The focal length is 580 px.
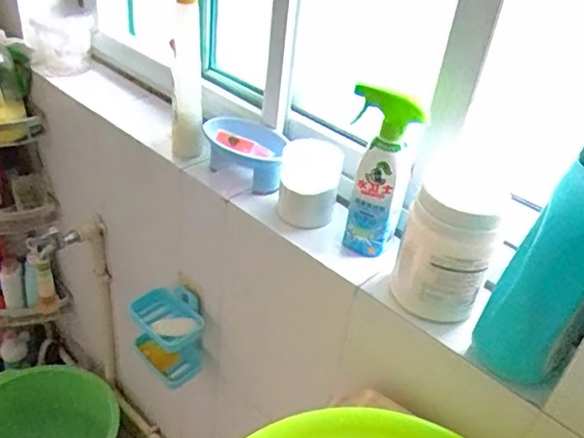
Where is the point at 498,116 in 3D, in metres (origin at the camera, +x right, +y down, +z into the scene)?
(0.252, -0.125, 0.709)

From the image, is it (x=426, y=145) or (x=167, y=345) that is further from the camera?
(x=167, y=345)

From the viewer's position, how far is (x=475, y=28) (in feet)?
2.199

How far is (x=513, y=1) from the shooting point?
2.074 feet

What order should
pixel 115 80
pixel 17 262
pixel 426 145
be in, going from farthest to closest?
pixel 17 262
pixel 115 80
pixel 426 145

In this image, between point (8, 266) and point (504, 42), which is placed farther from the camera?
point (8, 266)

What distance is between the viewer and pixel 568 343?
588 mm

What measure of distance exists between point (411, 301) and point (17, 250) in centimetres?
102.5

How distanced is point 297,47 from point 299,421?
1.718 ft

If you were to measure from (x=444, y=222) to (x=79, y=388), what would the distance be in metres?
1.100

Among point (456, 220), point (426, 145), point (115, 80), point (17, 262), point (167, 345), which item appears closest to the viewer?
point (456, 220)

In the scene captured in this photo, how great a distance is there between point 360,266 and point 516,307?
255 mm

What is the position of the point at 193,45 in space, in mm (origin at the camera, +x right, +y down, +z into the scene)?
(-147, -259, 864)

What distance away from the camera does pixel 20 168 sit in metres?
1.219

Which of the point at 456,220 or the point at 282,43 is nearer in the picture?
the point at 456,220

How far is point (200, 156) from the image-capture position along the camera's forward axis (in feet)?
3.074

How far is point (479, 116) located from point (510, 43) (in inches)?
3.56

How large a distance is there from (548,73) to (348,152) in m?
0.264

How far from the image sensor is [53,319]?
144.6cm

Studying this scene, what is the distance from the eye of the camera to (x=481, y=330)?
1.971ft

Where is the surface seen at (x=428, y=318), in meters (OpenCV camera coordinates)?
(0.163, 0.118, 0.690)

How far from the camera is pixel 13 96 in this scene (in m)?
1.175

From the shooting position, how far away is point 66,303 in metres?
1.385
